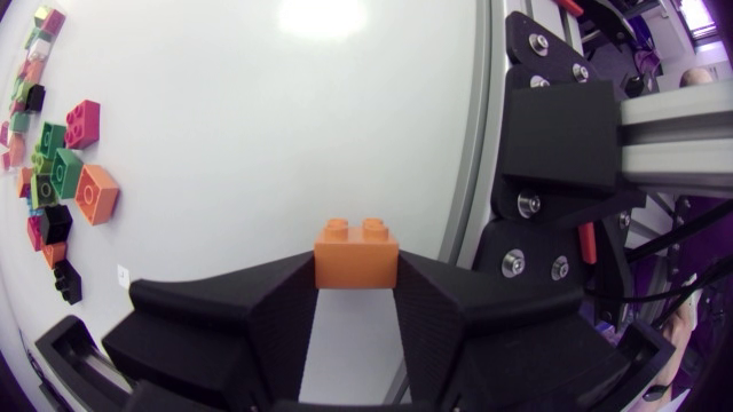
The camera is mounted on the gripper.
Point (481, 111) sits 13.2 centimeters from the camera.
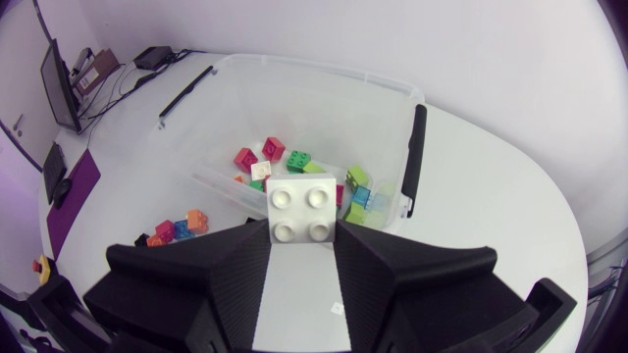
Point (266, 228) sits 9.1 centimeters from the camera.
